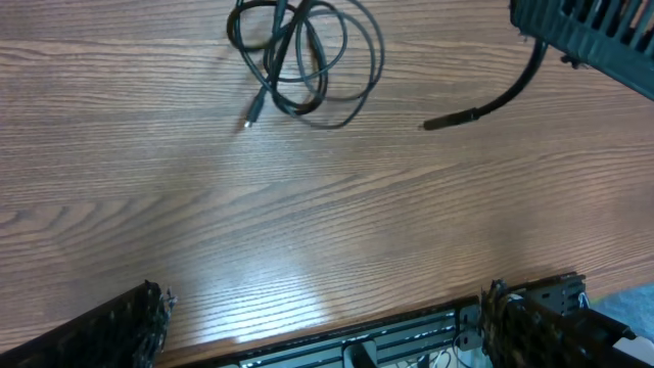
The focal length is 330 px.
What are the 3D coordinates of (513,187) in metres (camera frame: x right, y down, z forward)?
(0.279, 0.005, 0.497)

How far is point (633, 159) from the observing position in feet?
1.85

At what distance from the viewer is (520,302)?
0.08m

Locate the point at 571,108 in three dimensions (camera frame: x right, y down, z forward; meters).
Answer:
(0.378, -0.117, 0.510)

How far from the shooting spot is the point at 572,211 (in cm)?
53.8

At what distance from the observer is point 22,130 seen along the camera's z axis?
320 mm

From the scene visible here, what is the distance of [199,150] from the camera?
14.49 inches

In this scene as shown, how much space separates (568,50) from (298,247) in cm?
34.5

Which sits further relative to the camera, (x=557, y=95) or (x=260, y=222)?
(x=557, y=95)

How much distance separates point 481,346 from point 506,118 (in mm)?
339

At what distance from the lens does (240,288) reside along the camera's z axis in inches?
15.79

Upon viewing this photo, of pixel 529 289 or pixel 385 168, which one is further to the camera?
pixel 529 289

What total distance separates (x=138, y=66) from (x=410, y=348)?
0.48 m

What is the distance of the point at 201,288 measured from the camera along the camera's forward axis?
1.273 ft

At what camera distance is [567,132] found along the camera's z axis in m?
0.51

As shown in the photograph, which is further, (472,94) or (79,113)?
(472,94)

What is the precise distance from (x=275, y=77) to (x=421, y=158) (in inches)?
8.54

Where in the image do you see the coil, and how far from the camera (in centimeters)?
(296, 61), 38.5 centimeters
